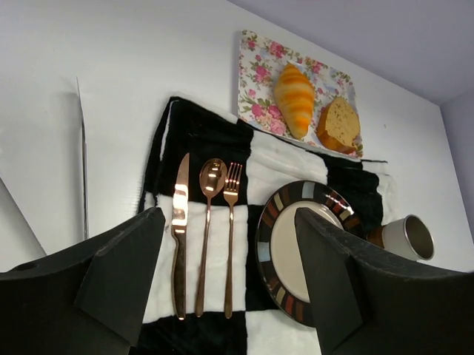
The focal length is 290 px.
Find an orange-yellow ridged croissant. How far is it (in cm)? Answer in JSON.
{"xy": [293, 92], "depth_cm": 51.4}
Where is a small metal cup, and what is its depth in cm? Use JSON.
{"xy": [405, 237], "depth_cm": 46.3}
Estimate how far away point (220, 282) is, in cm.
38.1
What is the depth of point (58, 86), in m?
0.368
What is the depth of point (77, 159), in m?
0.351
